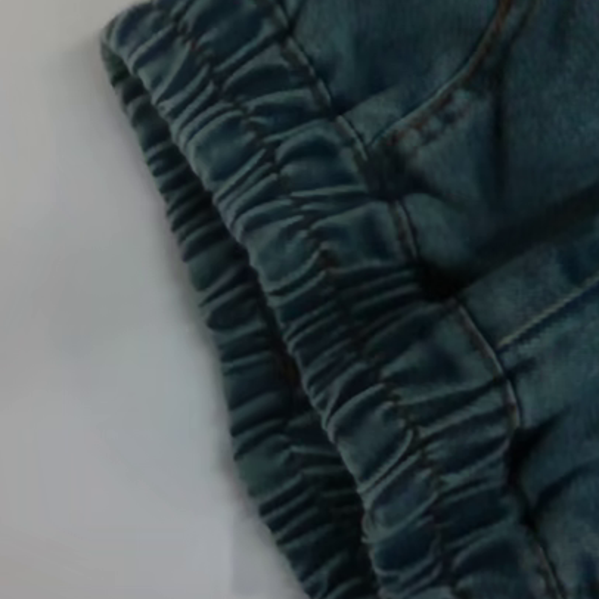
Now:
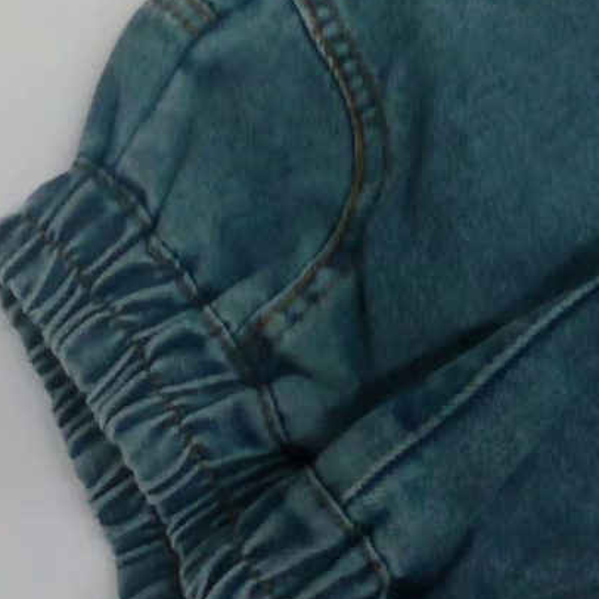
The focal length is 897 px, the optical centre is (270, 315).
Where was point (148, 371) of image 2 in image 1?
[278, 173]
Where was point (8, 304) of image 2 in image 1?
[129, 99]
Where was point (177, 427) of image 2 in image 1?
[307, 231]
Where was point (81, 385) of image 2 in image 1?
[208, 183]
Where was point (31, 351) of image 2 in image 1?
[149, 151]
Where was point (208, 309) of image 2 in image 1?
[342, 119]
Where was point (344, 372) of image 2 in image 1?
[476, 195]
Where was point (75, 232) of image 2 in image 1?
[209, 26]
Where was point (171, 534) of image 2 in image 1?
[288, 340]
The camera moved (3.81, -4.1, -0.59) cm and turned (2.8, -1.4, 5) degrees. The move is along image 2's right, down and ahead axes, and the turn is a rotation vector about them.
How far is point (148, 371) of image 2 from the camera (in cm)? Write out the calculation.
Match in image 1: (278, 173)
Lens distortion: small
Corrected for the turn = (278, 173) rotated by (-2.8, 1.4, -5) degrees = (289, 216)
Disparity in y = 216 - 371 = -155 px
Pixels from centre = 216 - 315 = -99 px
Depth = (focal length * move down - pixels from centre * move ahead) / disparity = (897 * (-4.1) - (-99) * (-0.59)) / (-155) = (-3677.7 - 58.41) / (-155) = -3736.11 / (-155) = 24.1 cm
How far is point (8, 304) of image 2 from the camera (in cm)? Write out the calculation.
Match in image 1: (129, 99)
Lens distortion: small
Corrected for the turn = (129, 99) rotated by (-2.8, 1.4, -5) degrees = (137, 157)
Disparity in y = 157 - 304 = -147 px
Pixels from centre = 157 - 315 = -158 px
Depth = (focal length * move down - pixels from centre * move ahead) / disparity = (897 * (-4.1) - (-158) * (-0.59)) / (-147) = (-3677.7 - 93.22) / (-147) = -3770.92 / (-147) = 25.7 cm
